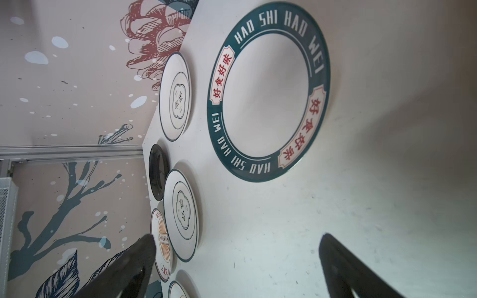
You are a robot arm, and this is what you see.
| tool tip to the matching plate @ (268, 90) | 6 inches |
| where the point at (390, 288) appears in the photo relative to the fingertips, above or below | below |
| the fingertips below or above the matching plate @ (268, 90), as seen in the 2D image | below |
